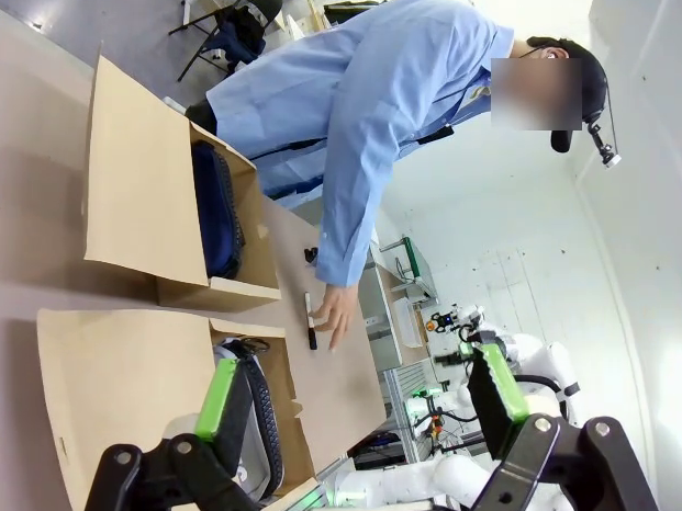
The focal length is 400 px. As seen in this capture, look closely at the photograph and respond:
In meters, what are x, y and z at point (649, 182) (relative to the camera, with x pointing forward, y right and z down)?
(2.089, 2.085, -0.499)

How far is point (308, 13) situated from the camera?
2.316 meters

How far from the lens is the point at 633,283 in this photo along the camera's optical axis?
2.584 m

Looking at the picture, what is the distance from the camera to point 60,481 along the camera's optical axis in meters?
0.253

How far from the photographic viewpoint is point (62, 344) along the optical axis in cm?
26.5

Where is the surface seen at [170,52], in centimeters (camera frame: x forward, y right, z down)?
(188.2, -94.7, -113.8)

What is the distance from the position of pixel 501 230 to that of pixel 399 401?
215.2 cm

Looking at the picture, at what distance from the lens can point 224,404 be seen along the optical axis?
0.108 m

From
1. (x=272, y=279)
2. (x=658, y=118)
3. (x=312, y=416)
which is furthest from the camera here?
(x=658, y=118)

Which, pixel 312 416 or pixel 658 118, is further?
pixel 658 118

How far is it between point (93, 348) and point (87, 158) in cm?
16.6

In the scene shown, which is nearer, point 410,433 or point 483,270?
point 410,433

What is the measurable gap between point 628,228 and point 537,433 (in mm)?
3273

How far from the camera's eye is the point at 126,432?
280mm

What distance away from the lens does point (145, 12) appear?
1.717 meters

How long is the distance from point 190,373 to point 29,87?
1.249 ft

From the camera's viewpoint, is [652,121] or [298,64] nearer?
[298,64]

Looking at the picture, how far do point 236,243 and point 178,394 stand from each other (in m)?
0.283

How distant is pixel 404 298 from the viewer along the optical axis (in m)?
2.252

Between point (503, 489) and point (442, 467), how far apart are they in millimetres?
982

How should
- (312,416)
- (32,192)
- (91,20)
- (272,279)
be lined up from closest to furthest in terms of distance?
1. (32,192)
2. (272,279)
3. (312,416)
4. (91,20)

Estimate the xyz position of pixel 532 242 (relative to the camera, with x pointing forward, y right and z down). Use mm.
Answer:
(3241, 1684, -114)

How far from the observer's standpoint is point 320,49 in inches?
26.71
